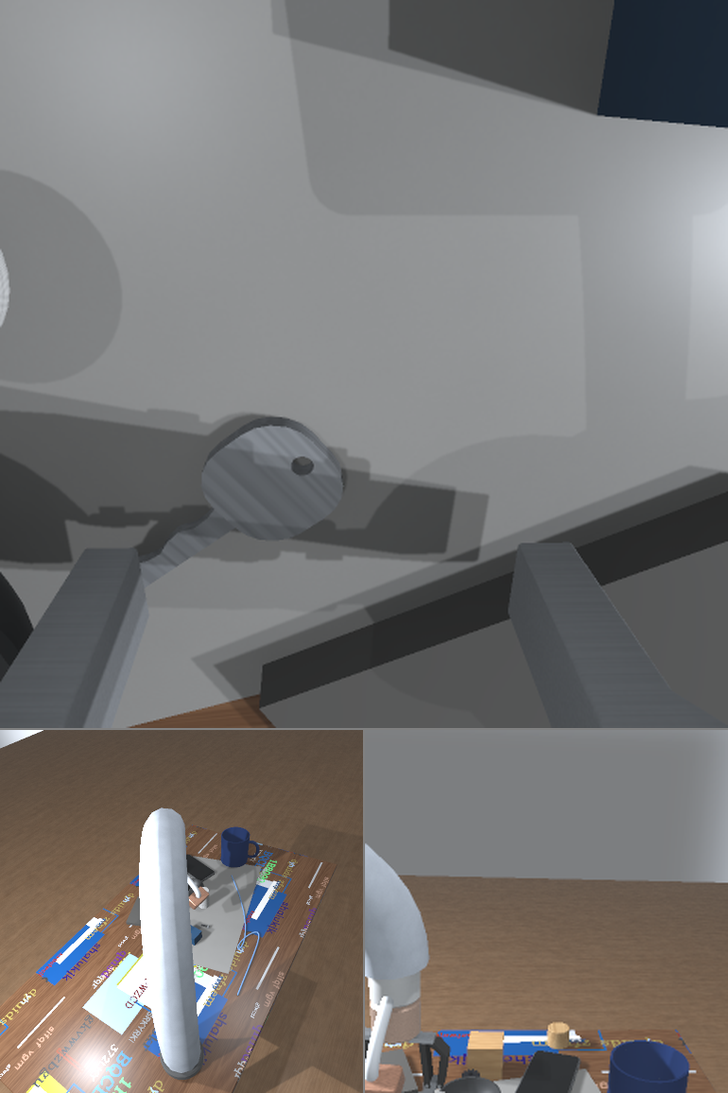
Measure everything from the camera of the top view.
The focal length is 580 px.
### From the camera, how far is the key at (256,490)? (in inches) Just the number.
4.0

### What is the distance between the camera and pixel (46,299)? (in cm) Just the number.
8.6

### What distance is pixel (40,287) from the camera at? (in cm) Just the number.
8.5

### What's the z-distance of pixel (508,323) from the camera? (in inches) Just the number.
3.7

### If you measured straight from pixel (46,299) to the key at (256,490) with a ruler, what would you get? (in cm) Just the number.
4.7

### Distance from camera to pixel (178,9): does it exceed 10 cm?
No.

